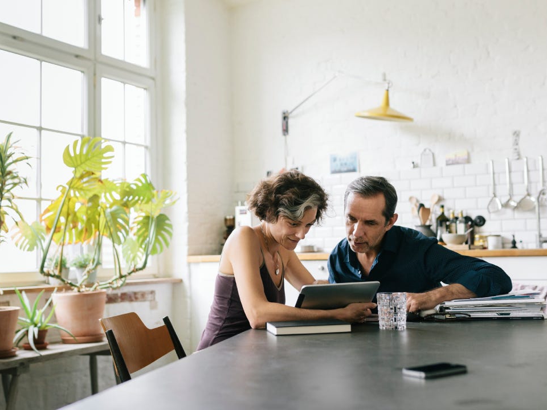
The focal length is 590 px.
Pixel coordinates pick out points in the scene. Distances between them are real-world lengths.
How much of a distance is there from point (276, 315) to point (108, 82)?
3384 mm

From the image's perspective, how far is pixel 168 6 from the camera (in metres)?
5.29

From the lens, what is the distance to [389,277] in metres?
2.41

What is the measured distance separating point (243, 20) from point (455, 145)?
2462 millimetres

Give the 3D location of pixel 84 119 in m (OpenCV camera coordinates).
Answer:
(-1.43, -0.64, 4.45)

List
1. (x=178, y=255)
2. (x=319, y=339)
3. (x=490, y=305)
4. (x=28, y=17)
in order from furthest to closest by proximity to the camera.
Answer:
(x=178, y=255) > (x=28, y=17) > (x=490, y=305) > (x=319, y=339)

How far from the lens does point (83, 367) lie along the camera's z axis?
401 centimetres

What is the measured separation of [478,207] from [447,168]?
402 millimetres

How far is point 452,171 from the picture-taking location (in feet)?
15.8

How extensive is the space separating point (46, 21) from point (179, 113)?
1.34m

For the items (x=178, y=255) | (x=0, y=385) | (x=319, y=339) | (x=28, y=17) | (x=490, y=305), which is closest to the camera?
(x=319, y=339)

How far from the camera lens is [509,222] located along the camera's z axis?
15.2ft

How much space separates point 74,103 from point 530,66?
11.6 feet

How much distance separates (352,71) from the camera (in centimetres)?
534

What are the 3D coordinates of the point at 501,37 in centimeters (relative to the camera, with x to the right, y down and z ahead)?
(183, -135, 479)

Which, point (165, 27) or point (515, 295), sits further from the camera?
point (165, 27)

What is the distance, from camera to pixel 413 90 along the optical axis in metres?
5.06

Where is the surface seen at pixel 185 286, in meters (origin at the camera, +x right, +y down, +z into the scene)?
(-0.74, 0.69, 4.99)

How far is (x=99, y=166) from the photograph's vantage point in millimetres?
3520

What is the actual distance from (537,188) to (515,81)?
34.5 inches

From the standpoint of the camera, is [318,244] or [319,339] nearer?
[319,339]

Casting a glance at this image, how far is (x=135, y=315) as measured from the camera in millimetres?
1964

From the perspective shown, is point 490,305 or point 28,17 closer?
point 490,305
